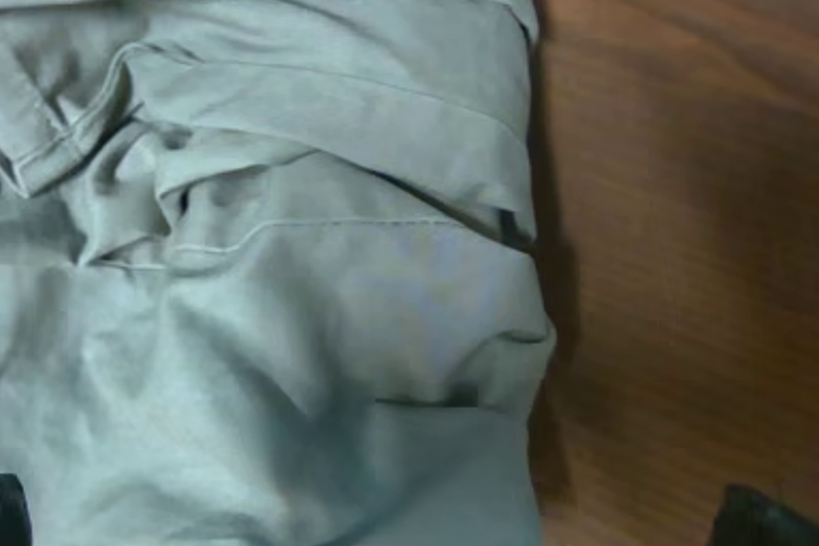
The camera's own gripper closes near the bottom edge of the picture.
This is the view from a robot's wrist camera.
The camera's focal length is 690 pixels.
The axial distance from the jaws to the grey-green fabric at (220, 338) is 8.0 cm.
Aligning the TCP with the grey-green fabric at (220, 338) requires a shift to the left.
